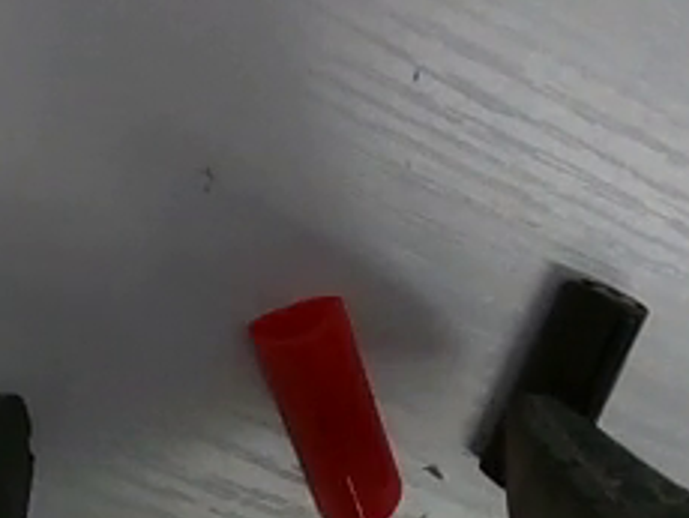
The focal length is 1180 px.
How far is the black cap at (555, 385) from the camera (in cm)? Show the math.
Physical size ~ 1.3 cm
Edge pixels: (513, 363), (601, 409)
Size in pixels = sqrt((601 - 513)**2 + (409 - 363)**2) = 99 px
Distance from the camera = focal length * physical size / size in pixels = 1180 * 1.3 / 99 = 15.5 cm
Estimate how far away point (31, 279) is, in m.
0.144
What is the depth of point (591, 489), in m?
0.108
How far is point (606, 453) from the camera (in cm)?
11.8
